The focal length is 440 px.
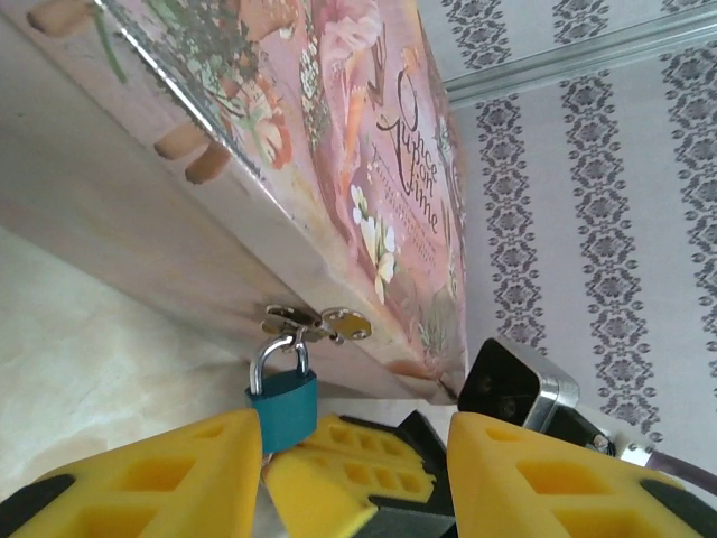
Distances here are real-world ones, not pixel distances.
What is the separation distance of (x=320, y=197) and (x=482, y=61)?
708mm

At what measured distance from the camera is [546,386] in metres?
0.175

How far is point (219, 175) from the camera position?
84 mm

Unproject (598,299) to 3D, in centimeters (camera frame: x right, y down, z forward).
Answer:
(36.4, 4.0, 64.4)

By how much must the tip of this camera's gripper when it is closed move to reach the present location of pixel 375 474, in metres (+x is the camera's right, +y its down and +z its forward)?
(0.009, 0.042, 0.073)

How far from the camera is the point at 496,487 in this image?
0.065 metres

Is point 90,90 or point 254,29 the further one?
point 254,29

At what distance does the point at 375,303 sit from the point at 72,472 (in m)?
0.089

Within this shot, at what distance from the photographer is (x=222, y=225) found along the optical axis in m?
0.099

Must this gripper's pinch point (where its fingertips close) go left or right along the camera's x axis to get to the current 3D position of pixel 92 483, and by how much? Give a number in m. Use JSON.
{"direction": "left", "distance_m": 0.038}

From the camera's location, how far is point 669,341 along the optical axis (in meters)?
0.599

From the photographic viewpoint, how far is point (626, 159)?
0.649 m

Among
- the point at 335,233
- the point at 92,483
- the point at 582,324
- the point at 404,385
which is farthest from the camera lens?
the point at 582,324

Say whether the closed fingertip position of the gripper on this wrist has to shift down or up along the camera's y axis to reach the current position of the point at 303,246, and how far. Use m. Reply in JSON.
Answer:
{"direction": "up", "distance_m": 0.041}

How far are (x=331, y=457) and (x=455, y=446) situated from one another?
8.8cm

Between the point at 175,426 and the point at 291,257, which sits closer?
the point at 291,257

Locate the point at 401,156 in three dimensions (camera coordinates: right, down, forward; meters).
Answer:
(0.020, -0.047, 0.177)

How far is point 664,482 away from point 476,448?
2.7 cm

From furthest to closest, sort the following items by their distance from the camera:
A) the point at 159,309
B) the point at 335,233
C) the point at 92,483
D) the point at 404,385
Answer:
the point at 404,385, the point at 159,309, the point at 335,233, the point at 92,483

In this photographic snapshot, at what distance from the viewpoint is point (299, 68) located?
10.7 cm

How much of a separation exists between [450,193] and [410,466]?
0.148 m

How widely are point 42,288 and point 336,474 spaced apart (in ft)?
0.369

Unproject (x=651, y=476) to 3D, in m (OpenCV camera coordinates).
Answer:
(0.045, 0.030, 0.065)

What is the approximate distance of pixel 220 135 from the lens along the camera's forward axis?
0.255ft

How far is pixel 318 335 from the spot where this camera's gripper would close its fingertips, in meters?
0.058

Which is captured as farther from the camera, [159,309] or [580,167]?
[580,167]

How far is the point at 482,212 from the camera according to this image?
73.1 centimetres
